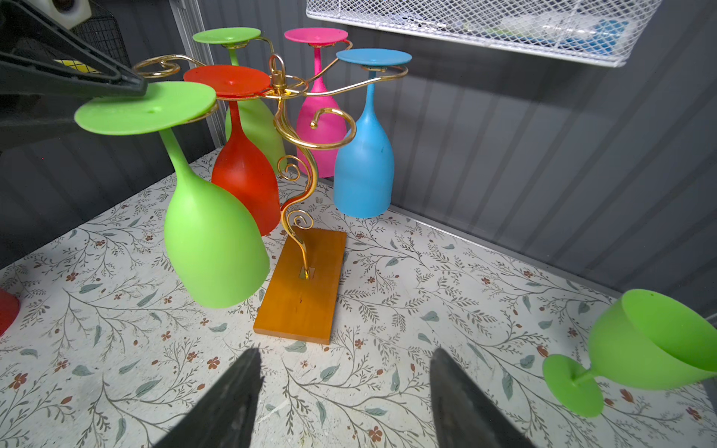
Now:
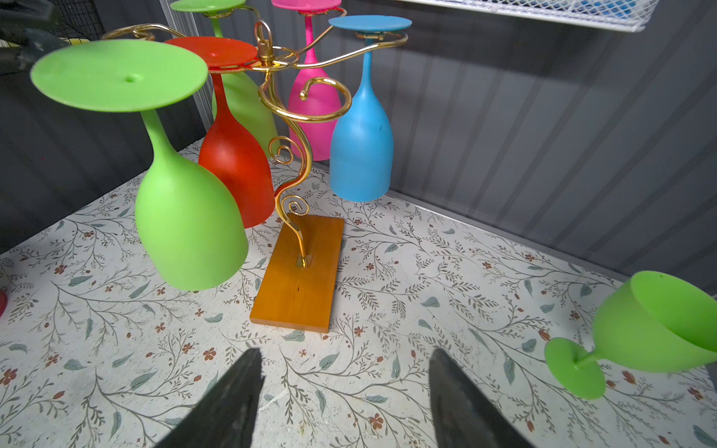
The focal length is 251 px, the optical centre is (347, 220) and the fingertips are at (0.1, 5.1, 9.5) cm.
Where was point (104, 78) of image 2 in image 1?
[130, 111]
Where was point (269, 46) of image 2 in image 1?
[282, 76]
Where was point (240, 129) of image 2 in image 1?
[252, 148]
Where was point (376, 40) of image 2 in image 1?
[379, 72]
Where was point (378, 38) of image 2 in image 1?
[380, 71]
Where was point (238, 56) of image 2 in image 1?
[253, 85]
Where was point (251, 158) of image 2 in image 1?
[261, 175]
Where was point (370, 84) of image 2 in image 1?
[373, 109]
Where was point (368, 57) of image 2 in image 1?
[371, 86]
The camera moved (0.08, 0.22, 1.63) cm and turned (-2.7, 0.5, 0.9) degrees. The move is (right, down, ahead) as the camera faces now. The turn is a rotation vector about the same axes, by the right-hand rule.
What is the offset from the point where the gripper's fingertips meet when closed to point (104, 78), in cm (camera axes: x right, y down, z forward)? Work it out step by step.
Match in image 1: (130, 111)
Lens distortion: small
Corrected for the turn = (130, 111) rotated by (2.7, -0.5, -0.9) degrees = (119, 99)
Shift in y = 99 - 78 = 21 px
Pixels from centre = 99 - 220 = -121 px
Depth = (focal length * move down - pixels from centre * move ahead) / shift = (251 * 0.22 - (-121) * 1.63) / 21 = (55.22 - (-197.23)) / 21 = 252.45 / 21 = 12.0 cm
Right of the camera ~ -11.7 cm
Down from the camera ~ -6.3 cm
From the fingertips = (right, down, depth) - fingertips = (-11.7, -6.3, 12.0) - (0.1, 5.1, 9.5) = (-11.8, -11.4, 2.5) cm
Would closing now pinch that exact spot? no
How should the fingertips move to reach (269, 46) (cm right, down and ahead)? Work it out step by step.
Match in image 1: (282, 76)
Lens distortion: small
Corrected for the turn = (282, 76) rotated by (2.7, -0.5, -0.9) degrees = (275, 61)
Shift in y = 61 - 46 = 15 px
Pixels from centre = 61 - 220 = -159 px
Depth = (focal length * move down - pixels from centre * move ahead) / shift = (251 * 0.22 - (-159) * 1.63) / 15 = (55.22 - (-259.17)) / 15 = 314.39 / 15 = 21.0 cm
Right of the camera ~ -6.5 cm
Down from the camera ~ -13.6 cm
From the fingertips = (right, down, depth) - fingertips = (-6.5, -13.6, 21.0) - (0.1, 5.1, 9.5) = (-6.6, -18.7, 11.5) cm
Would closing now pinch that exact spot? no
